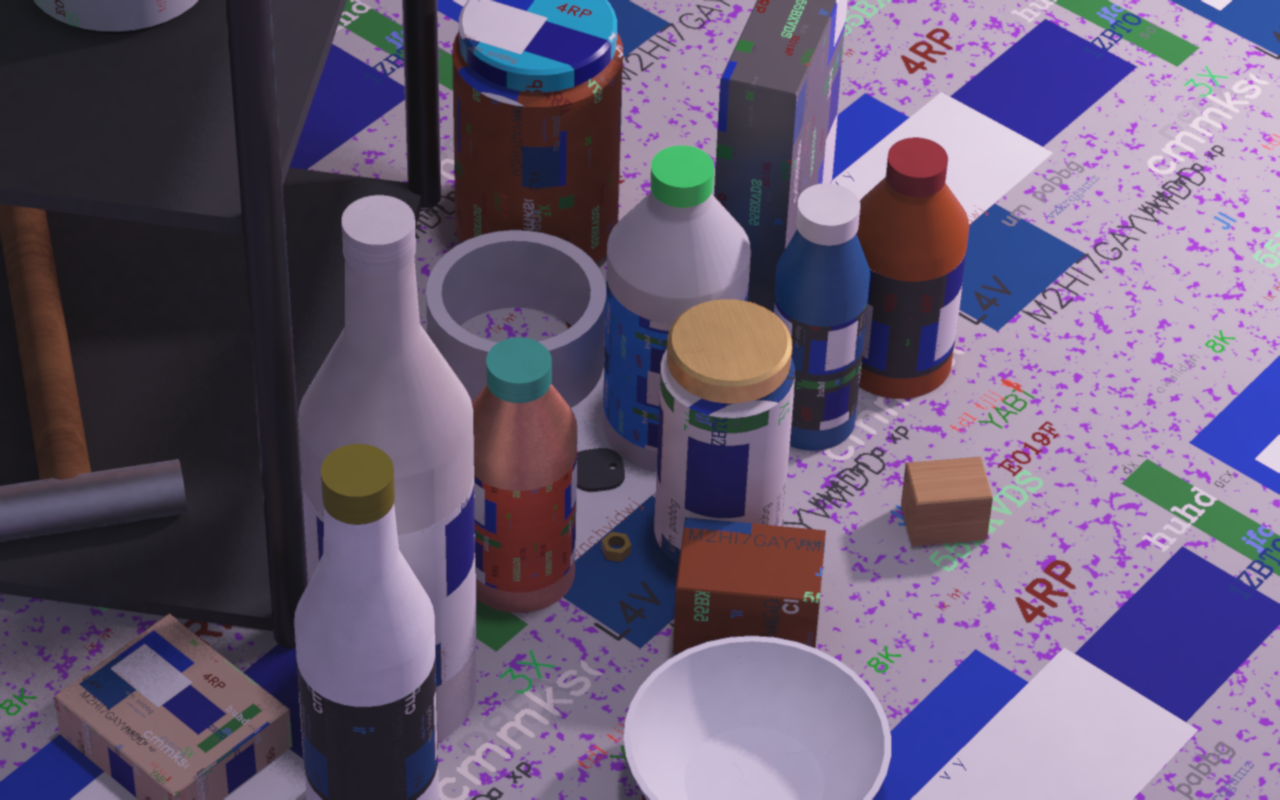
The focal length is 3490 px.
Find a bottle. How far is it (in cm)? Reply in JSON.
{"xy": [365, 646], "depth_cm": 147.4}
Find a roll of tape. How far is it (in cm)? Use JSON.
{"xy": [520, 284], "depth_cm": 182.4}
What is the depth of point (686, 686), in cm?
162.9
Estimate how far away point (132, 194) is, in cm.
149.3
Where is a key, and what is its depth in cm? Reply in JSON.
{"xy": [599, 470], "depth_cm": 175.1}
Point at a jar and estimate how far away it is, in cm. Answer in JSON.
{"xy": [538, 120], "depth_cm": 176.2}
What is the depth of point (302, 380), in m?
1.781
